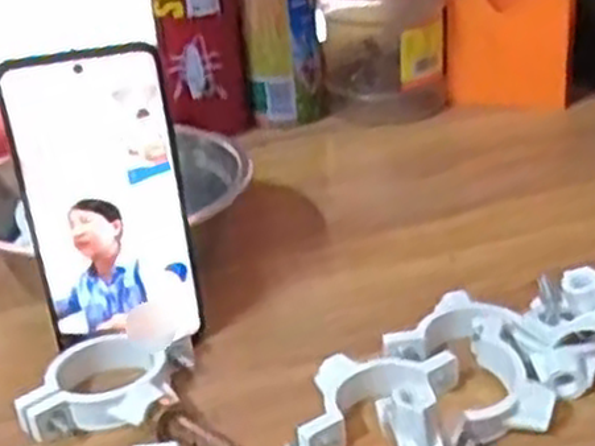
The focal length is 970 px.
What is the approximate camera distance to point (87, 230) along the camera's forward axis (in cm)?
48.7

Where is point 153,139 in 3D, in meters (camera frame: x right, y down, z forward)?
(-0.070, -0.040, 0.480)

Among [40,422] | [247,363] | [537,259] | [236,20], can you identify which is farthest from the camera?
[236,20]

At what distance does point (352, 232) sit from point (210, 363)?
155mm

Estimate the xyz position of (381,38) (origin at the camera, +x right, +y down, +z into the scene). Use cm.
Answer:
(7.0, -15.2, 81.1)

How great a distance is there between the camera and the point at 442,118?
2.628 ft

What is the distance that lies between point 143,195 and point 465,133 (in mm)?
364

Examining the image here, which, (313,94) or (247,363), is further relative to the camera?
(313,94)

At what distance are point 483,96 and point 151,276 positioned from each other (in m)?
0.40

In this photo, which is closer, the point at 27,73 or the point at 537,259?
the point at 27,73

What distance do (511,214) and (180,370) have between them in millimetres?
253

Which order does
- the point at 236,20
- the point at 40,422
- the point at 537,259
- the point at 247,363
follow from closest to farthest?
the point at 40,422, the point at 247,363, the point at 537,259, the point at 236,20

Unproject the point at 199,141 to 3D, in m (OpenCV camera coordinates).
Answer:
(-0.060, -0.050, 0.607)

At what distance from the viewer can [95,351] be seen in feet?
1.66

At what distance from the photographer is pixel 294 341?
0.52 m

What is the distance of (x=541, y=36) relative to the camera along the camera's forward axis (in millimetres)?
771

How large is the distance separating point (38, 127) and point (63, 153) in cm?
1.7

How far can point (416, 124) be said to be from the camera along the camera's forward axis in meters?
0.80

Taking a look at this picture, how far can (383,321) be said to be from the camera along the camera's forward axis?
526 millimetres

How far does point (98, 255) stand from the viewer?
1.614 ft

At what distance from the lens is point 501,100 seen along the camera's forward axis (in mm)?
793

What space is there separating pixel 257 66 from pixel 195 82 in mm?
53

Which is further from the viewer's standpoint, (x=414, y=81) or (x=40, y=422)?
(x=414, y=81)
